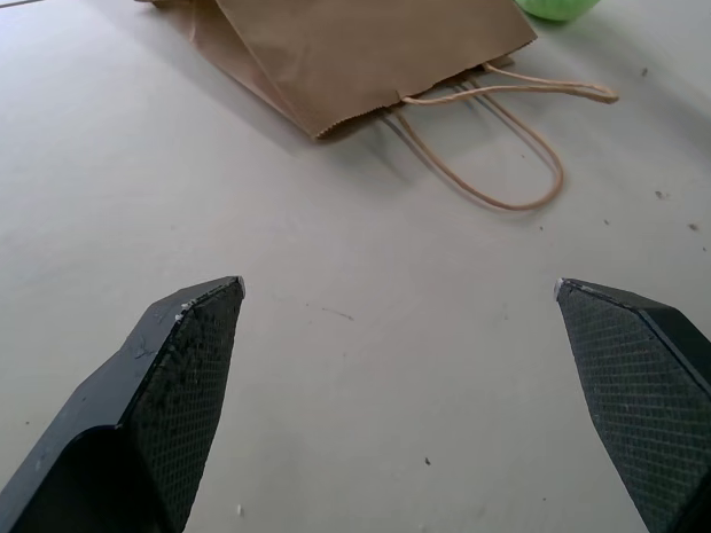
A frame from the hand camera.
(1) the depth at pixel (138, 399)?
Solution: 2.3 inches
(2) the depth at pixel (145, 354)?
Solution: 2.6 inches
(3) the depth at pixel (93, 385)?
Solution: 2.4 inches
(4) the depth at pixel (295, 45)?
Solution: 9.0 inches
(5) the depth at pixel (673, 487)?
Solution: 2.5 inches
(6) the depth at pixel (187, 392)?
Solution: 2.8 inches
